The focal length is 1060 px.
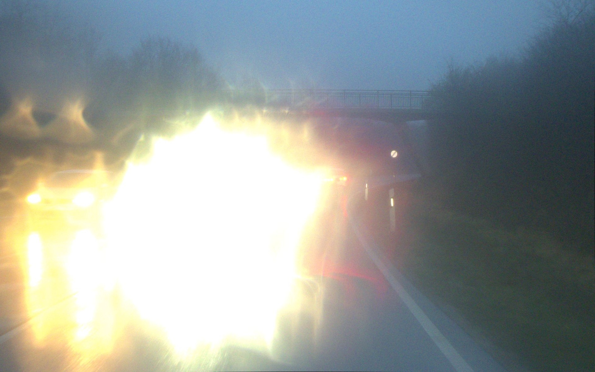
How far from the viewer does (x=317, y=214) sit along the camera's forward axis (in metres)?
37.4

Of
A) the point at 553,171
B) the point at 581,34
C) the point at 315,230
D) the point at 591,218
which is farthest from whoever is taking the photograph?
the point at 581,34

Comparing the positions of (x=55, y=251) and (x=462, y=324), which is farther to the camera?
(x=55, y=251)

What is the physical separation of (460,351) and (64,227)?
1982cm

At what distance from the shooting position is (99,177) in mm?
27516

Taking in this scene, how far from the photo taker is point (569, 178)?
27.5 meters

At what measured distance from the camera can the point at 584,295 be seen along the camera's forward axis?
42.8 feet

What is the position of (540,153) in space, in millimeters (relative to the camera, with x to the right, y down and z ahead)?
(7149, -820, 30935)

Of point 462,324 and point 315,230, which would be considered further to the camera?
point 315,230

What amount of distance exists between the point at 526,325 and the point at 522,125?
2190cm

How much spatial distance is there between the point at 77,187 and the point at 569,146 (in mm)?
13206

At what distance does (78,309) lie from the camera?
11.5 metres

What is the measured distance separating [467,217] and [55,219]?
12.3m

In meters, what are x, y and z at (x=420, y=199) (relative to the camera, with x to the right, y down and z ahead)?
(3.04, 0.42, 25.94)

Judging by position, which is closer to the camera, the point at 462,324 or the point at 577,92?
the point at 462,324

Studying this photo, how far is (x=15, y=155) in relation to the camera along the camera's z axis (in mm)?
45589

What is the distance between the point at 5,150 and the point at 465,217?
21812 millimetres

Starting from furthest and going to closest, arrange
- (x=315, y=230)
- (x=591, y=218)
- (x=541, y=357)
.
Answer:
(x=315, y=230) > (x=591, y=218) > (x=541, y=357)

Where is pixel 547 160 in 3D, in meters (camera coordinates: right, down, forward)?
(6.74, -0.58, 28.46)

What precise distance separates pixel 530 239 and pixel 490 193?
15.8 metres

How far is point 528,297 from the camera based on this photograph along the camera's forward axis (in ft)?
40.7

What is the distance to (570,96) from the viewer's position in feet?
99.9

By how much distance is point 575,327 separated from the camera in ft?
33.8
